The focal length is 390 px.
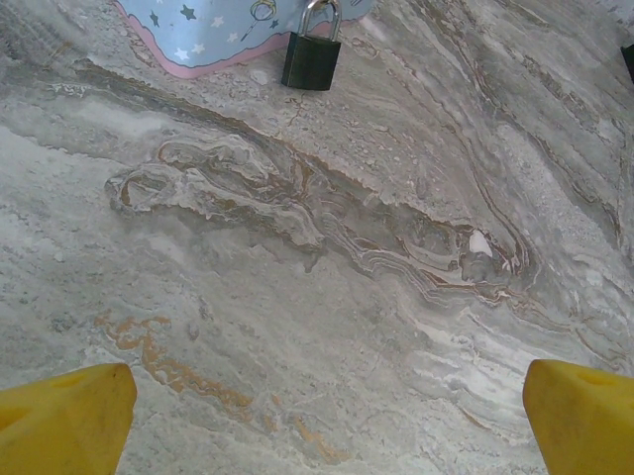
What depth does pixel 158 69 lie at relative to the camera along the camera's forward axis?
0.196m

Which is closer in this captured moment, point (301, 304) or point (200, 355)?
point (200, 355)

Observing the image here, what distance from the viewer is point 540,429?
3.44 inches

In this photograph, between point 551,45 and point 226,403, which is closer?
point 226,403

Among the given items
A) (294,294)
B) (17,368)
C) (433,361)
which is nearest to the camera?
(17,368)

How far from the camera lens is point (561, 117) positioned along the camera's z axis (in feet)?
1.261

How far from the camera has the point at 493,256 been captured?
0.270 metres

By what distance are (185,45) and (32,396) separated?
6.36 inches

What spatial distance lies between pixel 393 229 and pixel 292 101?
3.82 inches

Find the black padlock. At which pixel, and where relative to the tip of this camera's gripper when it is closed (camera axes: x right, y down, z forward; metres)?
(309, 62), offset (-0.008, -0.135, 0.127)

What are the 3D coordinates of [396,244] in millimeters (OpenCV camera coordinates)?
(45, 4, 233)

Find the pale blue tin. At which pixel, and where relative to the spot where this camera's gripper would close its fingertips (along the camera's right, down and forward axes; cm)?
(223, 28), offset (-4.8, -13.4, 8.8)

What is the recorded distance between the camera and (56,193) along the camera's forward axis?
0.157 metres

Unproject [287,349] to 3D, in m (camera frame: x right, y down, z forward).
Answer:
(-0.016, 0.052, 0.182)

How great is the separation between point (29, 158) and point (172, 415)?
11.9 cm

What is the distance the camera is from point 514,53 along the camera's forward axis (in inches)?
14.97

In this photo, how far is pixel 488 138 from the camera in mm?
313

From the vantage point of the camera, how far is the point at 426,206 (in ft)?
0.835

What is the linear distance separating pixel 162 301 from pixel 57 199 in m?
0.059
